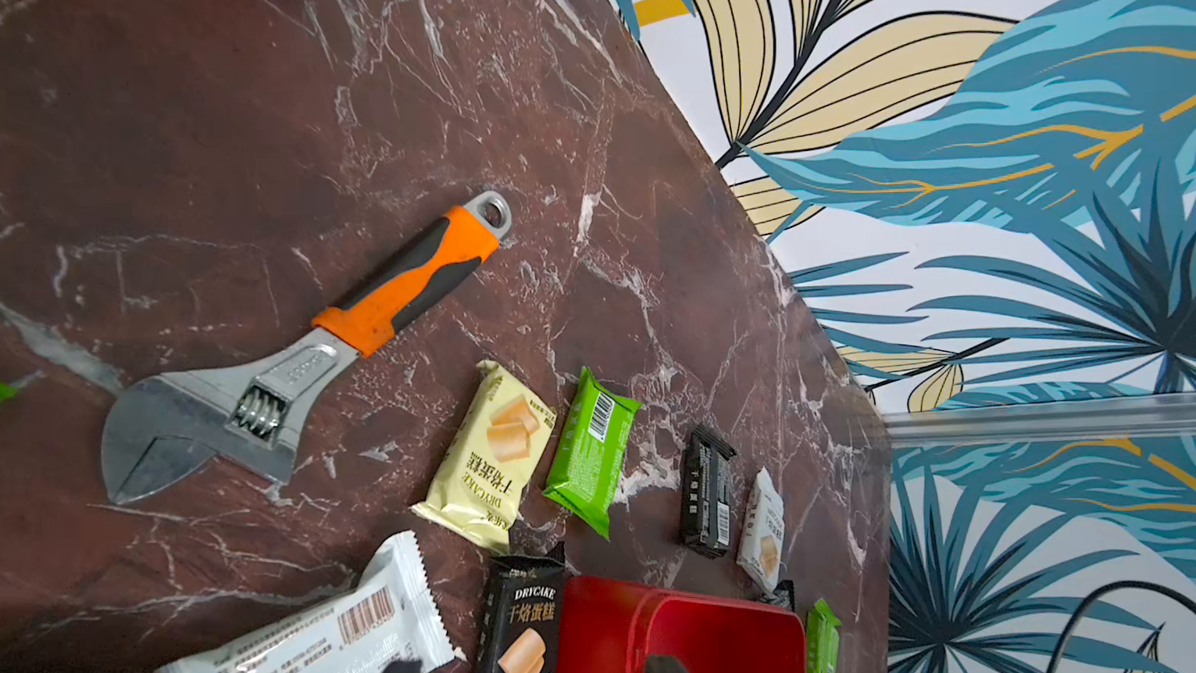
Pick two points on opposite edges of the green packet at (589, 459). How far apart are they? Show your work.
Physical span ≈ 6.9 cm
Edge pixels: (576, 515), (607, 390)
Span in pixels = √((607 − 576)² + (515 − 390)²) = 129 px
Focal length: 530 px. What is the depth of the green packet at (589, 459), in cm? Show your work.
Depth = focal length × physical span / span in pixels = 530 × 6.9 / 129 = 28.3 cm
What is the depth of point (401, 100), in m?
0.251
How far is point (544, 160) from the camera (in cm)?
31.6
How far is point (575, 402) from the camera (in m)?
0.302
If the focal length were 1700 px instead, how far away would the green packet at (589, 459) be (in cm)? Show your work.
Depth = focal length × physical span / span in pixels = 1700 × 6.9 / 129 = 90.9 cm
